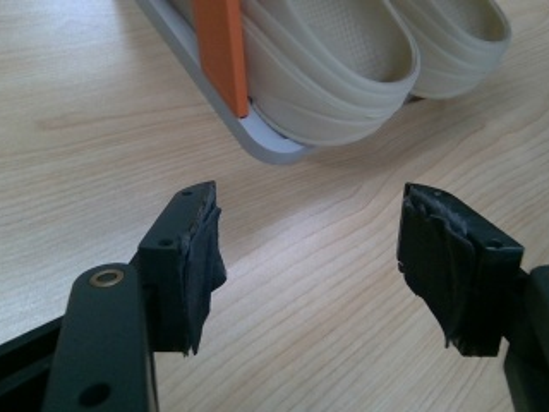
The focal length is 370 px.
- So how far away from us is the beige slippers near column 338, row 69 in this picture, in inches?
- Close to 6.8 inches.
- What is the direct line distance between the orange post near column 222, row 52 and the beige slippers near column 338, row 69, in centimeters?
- 6.1 centimeters
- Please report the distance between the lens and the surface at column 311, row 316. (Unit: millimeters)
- It's 179 millimeters away.
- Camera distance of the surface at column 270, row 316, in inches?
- Approximately 6.8 inches.
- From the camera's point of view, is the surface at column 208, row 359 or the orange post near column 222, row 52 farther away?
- The orange post near column 222, row 52 is deeper.
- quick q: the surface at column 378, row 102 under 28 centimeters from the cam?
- Yes
